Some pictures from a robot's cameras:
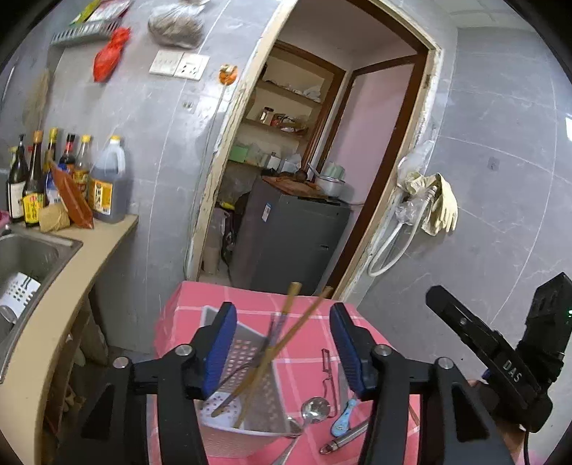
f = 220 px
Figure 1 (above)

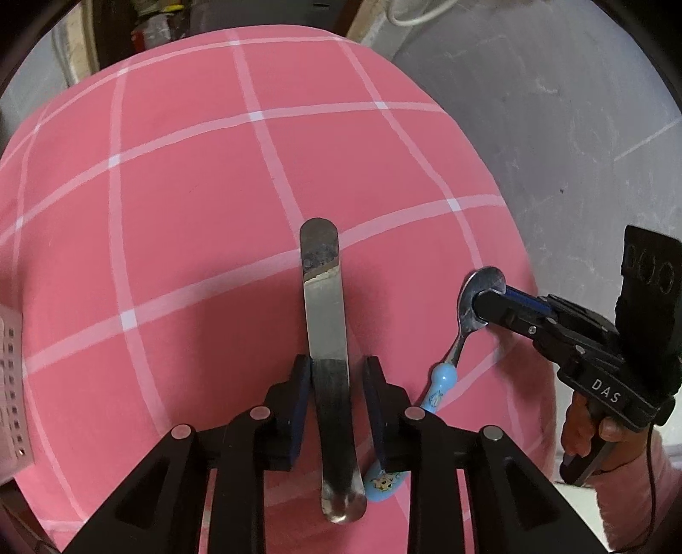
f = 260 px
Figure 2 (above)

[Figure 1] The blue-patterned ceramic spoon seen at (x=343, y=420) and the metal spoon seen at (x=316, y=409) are 5.4 cm apart.
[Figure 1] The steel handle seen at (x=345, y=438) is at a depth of 21.1 cm.
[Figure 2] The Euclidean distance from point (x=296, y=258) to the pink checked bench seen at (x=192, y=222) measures 6.2 cm.
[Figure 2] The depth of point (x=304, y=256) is 13.1 cm.
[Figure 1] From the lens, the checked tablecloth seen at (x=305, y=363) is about 35.6 cm away.
